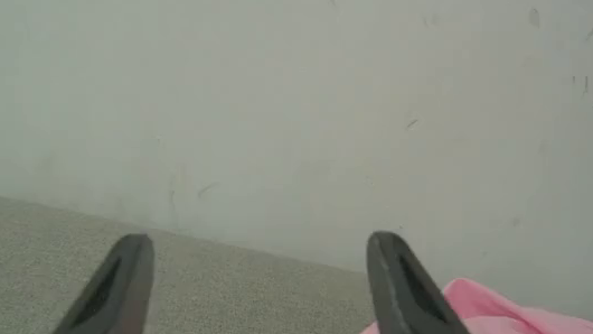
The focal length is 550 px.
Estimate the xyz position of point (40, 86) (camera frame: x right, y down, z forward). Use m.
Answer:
(-0.273, -0.085, 0.577)

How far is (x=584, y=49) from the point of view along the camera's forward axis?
22.27 inches

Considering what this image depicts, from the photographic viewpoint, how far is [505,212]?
0.633 metres

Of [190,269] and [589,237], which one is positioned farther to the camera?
[589,237]

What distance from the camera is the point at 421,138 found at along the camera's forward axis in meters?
0.600

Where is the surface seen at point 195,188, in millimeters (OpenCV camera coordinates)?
(-116, 25, 621)

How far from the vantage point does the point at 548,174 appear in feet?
2.023

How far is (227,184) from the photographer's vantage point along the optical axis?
0.619 meters

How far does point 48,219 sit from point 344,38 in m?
0.326

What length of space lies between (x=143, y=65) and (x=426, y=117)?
302mm

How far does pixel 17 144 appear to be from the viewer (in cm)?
60.0

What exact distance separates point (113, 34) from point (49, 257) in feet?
0.839

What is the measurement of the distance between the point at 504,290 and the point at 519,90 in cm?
24.8

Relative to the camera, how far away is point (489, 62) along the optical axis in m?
0.570

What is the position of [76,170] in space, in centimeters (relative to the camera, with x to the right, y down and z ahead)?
(-24.8, 0.5, 61.2)

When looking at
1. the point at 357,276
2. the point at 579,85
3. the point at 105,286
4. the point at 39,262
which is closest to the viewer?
the point at 105,286

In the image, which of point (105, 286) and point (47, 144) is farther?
point (47, 144)

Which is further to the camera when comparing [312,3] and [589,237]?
[589,237]

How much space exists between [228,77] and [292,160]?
0.114 m

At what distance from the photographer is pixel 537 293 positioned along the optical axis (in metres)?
0.674

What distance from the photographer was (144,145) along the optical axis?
1.976 feet

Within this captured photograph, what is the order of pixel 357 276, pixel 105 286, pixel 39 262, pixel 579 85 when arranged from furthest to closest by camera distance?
pixel 579 85 → pixel 357 276 → pixel 39 262 → pixel 105 286

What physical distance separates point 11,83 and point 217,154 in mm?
230
